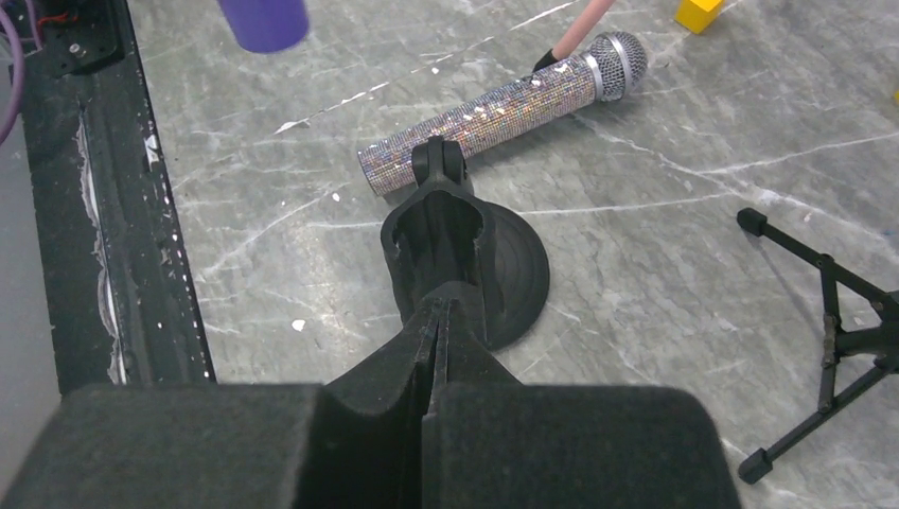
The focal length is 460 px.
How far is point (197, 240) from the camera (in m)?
0.383
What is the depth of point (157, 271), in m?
0.377
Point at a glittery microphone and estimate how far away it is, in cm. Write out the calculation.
Location: (594, 76)
Edge pixels: (369, 183), (643, 50)
Size in pixels = sqrt((643 - 369)^2 + (183 - 50)^2) = 305 px
Physical size: about 22.6 cm
Depth = focal length * physical size / size in pixels = 460 * 22.6 / 305 = 34.1 cm
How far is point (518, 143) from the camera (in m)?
0.375
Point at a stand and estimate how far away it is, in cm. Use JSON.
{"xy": [875, 339], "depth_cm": 25.6}
